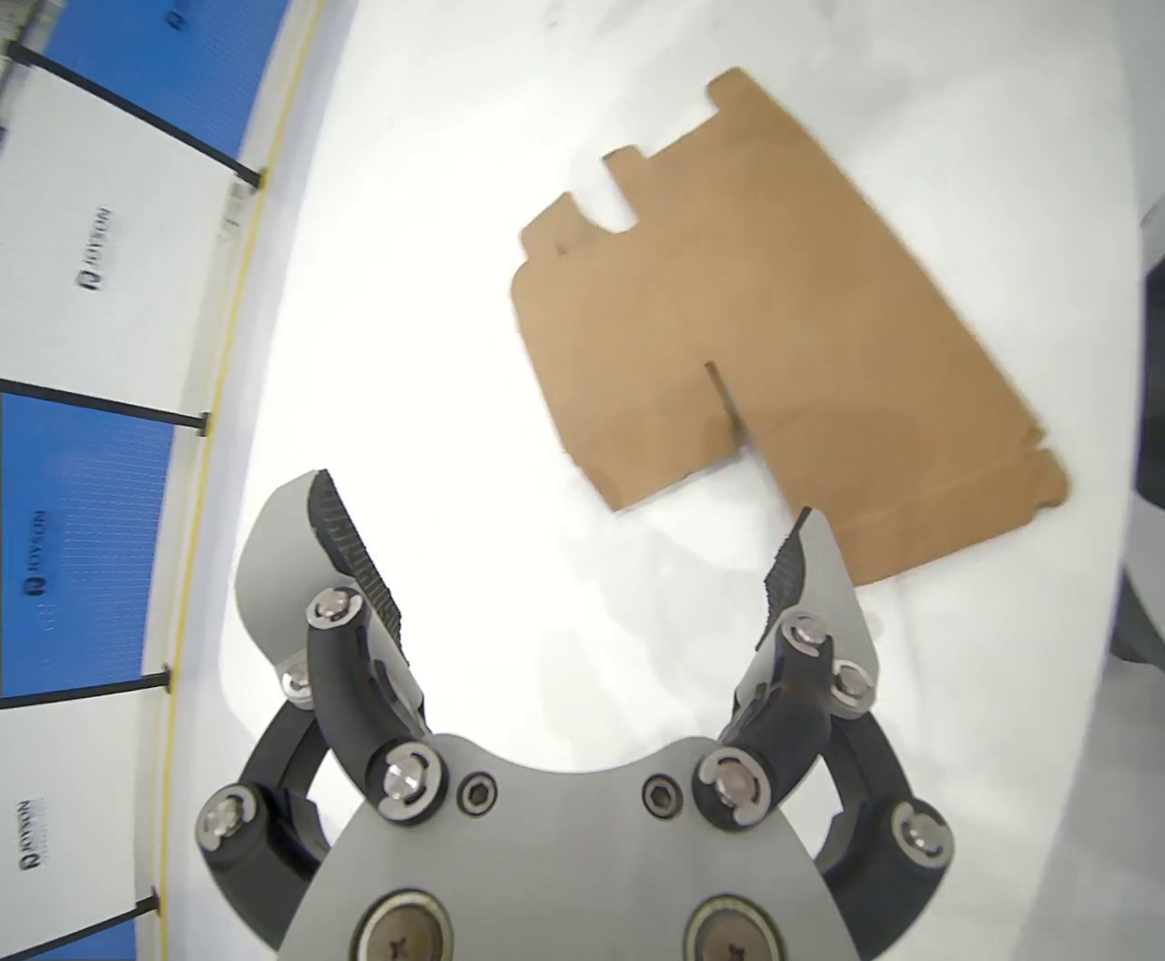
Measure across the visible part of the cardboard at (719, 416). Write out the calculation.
Real size ≈ 15.2 cm
Endpoints: (607, 502), (918, 265)
Size in the image = √((918 - 607)² + (502 - 265)²) = 391 px
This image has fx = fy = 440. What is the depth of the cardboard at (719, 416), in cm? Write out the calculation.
Distance = focal length · real size / size in the image = 440 · 15.2 / 391 = 17.1 cm
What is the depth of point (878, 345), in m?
0.156
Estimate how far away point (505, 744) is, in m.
0.228
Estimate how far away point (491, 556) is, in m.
0.247
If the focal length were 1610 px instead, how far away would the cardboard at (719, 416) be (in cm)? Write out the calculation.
Distance = focal length · real size / size in the image = 1610 · 15.2 / 391 = 62.6 cm
